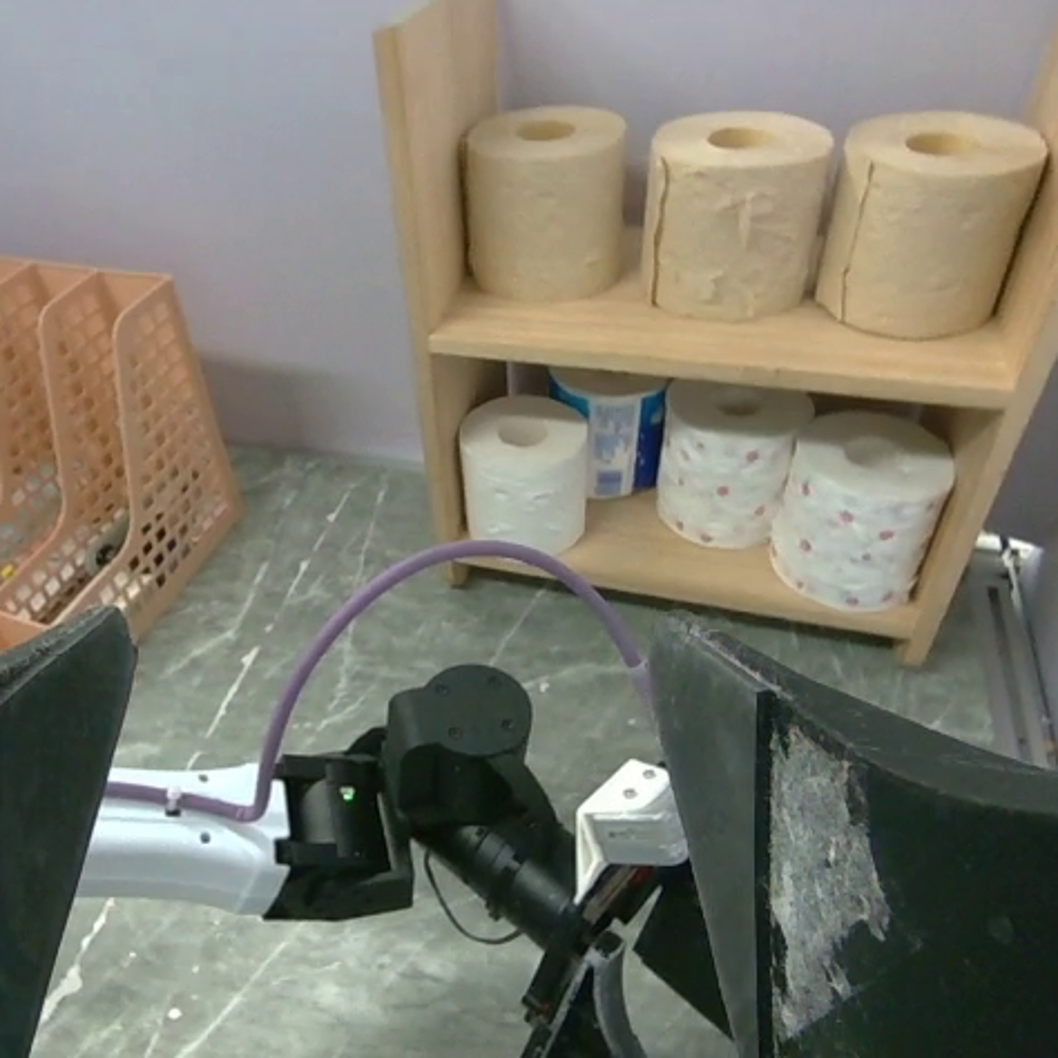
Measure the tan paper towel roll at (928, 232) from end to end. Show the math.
Actual span ≈ 14.8 cm
Endpoints: (907, 337), (953, 112)
Apparent span = √((953 − 907)² + (337 − 112)²) = 230 px
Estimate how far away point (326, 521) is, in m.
0.921
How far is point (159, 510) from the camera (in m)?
0.824
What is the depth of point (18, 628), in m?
0.743
